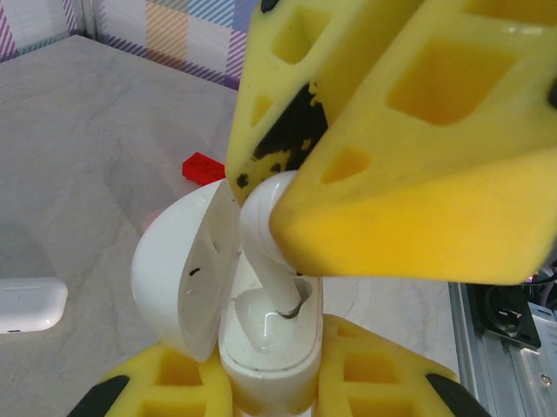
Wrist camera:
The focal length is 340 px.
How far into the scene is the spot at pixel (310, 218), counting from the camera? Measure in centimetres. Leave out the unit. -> 4.4
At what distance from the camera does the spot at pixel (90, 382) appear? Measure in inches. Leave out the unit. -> 10.0
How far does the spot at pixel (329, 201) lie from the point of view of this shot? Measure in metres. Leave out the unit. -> 0.042
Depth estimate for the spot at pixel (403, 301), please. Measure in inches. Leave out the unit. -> 14.7
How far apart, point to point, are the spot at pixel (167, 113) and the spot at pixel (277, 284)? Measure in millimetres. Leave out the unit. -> 516
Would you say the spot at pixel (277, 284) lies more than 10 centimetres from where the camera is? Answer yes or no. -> No
